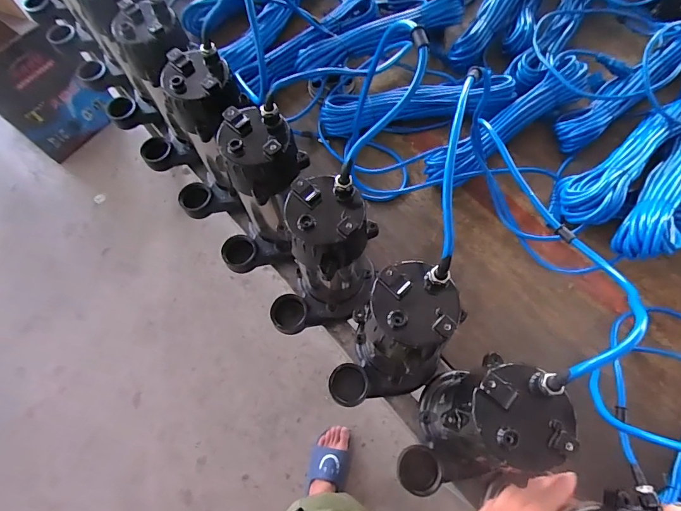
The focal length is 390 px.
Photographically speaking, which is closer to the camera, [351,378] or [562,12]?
[351,378]

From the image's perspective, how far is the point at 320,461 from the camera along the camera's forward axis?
1.204 meters

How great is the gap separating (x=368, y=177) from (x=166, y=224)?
1.015 m

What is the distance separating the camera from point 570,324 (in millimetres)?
583

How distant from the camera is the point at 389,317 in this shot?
1.199 ft

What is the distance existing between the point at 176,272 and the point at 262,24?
92.9 cm

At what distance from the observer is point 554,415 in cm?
33.3

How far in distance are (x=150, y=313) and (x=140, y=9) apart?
1.060 meters

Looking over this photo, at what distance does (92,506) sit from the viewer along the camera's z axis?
4.419ft

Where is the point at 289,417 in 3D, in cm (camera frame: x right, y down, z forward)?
(-17.0, 53.5, 130.8)

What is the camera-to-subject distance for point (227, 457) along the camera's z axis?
1270 millimetres

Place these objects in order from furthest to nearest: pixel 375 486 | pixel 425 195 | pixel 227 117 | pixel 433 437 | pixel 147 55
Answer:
pixel 375 486 → pixel 425 195 → pixel 147 55 → pixel 433 437 → pixel 227 117

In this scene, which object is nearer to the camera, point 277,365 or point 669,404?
point 669,404

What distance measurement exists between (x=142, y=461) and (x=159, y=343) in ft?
1.246

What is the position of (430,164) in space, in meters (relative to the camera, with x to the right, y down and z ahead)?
(0.152, -0.154, 0.670)

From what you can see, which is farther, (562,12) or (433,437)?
(562,12)

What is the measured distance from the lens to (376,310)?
37.1 cm

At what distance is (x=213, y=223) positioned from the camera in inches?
59.79

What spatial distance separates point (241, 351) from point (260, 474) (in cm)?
38.8

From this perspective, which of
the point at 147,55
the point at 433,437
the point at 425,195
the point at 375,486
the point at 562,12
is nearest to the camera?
the point at 433,437

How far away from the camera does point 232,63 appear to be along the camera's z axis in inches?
29.77

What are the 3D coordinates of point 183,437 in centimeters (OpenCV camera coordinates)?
(-51.2, 59.3, 128.9)

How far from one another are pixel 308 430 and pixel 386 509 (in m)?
0.332
